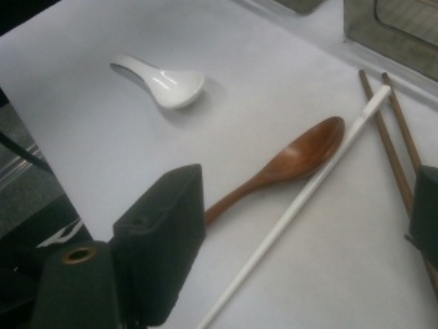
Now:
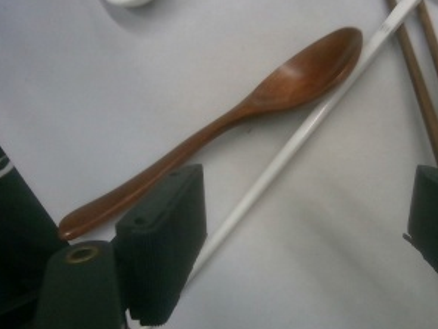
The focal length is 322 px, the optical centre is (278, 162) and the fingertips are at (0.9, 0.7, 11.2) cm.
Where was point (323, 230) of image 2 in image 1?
[321, 273]
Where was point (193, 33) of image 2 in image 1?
[222, 125]
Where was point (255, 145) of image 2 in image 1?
[267, 207]
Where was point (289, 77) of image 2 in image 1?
[292, 155]
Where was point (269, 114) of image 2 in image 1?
[277, 183]
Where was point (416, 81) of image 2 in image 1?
[390, 154]
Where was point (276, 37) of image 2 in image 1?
[283, 125]
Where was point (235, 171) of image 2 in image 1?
[252, 229]
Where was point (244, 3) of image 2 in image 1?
[259, 102]
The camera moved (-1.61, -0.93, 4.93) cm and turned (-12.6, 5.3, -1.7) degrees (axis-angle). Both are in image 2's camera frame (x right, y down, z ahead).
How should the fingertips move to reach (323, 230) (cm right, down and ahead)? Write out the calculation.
In image 1: (321, 273)
Lens distortion: small
With the camera's turn undone = (321, 273) rotated by (12.6, -5.3, 1.7) degrees = (287, 198)
Parallax in x = 287 − 323 = -36 px
Pixels from centre = 287 − 278 = 9 px
Depth = (focal length × move right − pixels from centre × move ahead) ÷ parallax = (322 × (-1.61) − 9 × 4.93) ÷ (-36) = (-518.42 − 44.37) ÷ (-36) = -562.79 ÷ (-36) = 15.6 cm
Right of the camera = (x − centre x) × depth ÷ focal length = (323 − 278) × 15.6 ÷ 322 = 2.2 cm
Down from the camera = (y − centre y) × depth ÷ focal length = (230 − 162) × 15.6 ÷ 322 = 3.3 cm
From the fingertips = (right, down, depth) − fingertips = (2.2, 3.3, 15.6) − (0.9, 0.7, 11.2) = (1.3, 2.6, 4.4) cm
Is that point where the fingertips would close? no
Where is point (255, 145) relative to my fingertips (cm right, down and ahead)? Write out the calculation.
In image 1: (267, 207)
Lens distortion: small
With the camera's turn undone = (267, 207) rotated by (12.6, -5.3, 1.7) degrees = (237, 135)
Parallax in x = 237 − 255 = -18 px
Pixels from centre = 237 − 278 = -41 px
Depth = (focal length × move right − pixels from centre × move ahead) ÷ parallax = (322 × (-1.61) − (-41) × 4.93) ÷ (-18) = (-518.42 − (-202.13)) ÷ (-18) = -316.29 ÷ (-18) = 17.6 cm
Right of the camera = (x − centre x) × depth ÷ focal length = (255 − 278) × 17.6 ÷ 322 = -1.3 cm
Down from the camera = (y − centre y) × depth ÷ focal length = (145 − 162) × 17.6 ÷ 322 = -0.9 cm
From the fingertips = (right, down, depth) − fingertips = (-1.3, -0.9, 17.6) − (0.9, 0.7, 11.2) = (-2.2, -1.6, 6.4) cm
Is that point where the fingertips would close? no
